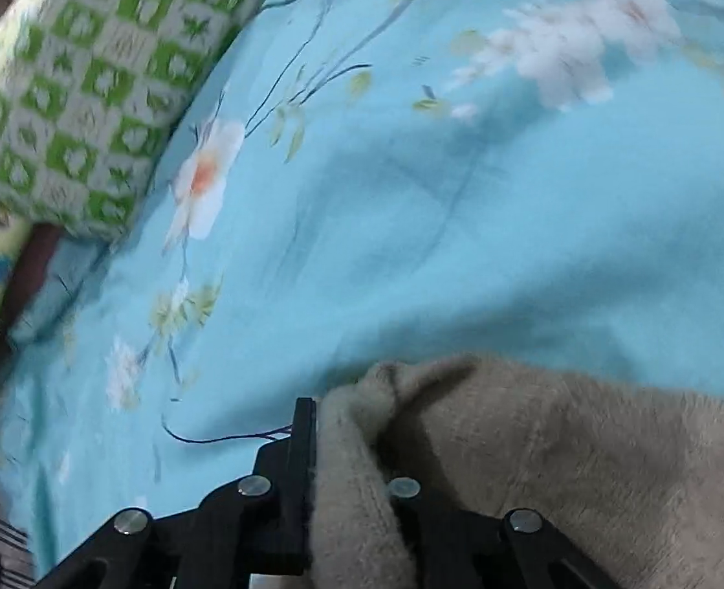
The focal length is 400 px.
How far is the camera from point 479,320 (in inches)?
3.72

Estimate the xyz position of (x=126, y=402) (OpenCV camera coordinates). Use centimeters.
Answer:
(-14.1, 6.5, 20.2)

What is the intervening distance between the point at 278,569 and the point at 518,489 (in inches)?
2.20

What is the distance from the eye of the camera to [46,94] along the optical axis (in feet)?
0.728

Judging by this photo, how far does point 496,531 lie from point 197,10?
1.156ft

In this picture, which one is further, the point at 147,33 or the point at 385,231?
the point at 147,33

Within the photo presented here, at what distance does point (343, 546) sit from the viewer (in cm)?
6.1

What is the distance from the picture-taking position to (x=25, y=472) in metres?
0.258

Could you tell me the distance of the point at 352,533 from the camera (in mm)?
64

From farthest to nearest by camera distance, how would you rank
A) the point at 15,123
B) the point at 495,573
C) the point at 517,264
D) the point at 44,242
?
the point at 44,242
the point at 15,123
the point at 517,264
the point at 495,573

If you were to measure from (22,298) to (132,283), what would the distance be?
0.239 meters

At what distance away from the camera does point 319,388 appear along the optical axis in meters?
0.121

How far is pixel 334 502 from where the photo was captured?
71 millimetres

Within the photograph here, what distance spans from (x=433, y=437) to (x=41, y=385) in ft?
1.406

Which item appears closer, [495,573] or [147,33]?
[495,573]

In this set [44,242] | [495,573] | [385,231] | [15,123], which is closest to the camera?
[495,573]

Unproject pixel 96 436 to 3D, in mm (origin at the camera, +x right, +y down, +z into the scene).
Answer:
(-182, 98, 216)

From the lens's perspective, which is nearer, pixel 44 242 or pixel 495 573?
pixel 495 573

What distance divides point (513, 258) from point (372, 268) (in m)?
0.043

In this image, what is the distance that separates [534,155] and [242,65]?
22.4cm

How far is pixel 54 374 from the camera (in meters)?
0.301

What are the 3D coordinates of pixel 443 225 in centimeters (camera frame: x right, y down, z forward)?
(2.3, -1.9, 10.7)

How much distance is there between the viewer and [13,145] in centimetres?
23.0
